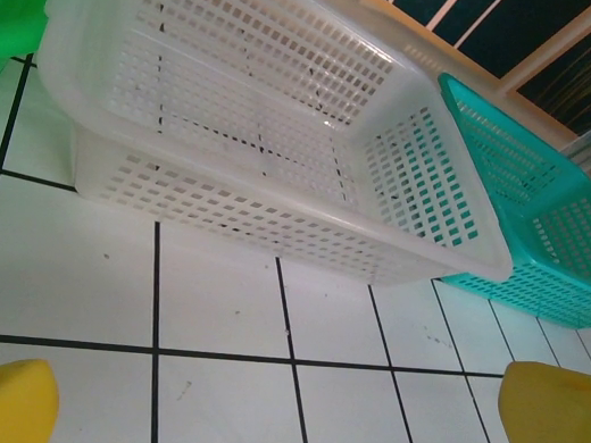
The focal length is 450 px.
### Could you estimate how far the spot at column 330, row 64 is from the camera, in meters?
0.456m

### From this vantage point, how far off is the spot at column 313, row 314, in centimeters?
34.8cm

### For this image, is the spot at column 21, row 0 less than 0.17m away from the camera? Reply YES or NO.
NO

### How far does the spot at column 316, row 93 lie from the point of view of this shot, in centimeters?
47.5cm

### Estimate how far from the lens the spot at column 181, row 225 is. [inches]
11.9in

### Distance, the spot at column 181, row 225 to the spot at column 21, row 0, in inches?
8.3in

